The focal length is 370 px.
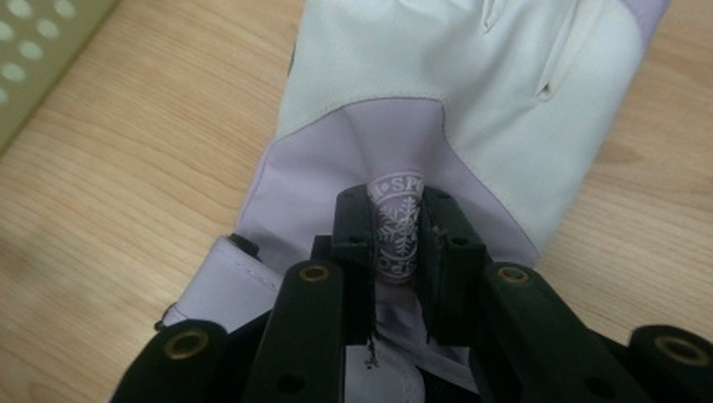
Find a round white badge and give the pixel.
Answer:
[396,229]

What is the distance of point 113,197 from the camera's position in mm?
195

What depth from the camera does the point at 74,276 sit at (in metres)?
0.186

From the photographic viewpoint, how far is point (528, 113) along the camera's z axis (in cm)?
10.3

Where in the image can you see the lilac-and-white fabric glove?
[454, 108]

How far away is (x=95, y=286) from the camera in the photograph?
18.3cm

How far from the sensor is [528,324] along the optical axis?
56 mm

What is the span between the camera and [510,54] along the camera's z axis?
3.98 inches

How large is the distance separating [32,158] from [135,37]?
3.59 inches

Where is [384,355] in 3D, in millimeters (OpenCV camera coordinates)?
(6, 34, 80)

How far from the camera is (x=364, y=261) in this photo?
7.2 cm

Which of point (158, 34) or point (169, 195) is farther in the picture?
point (158, 34)

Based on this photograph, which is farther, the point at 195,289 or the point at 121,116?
the point at 121,116

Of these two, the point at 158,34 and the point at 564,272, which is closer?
the point at 564,272

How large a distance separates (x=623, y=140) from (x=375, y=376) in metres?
0.166

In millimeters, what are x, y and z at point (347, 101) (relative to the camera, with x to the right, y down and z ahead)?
(-2, -25, 92)

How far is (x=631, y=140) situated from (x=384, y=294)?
154 mm

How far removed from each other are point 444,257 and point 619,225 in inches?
5.26

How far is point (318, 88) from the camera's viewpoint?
0.098m
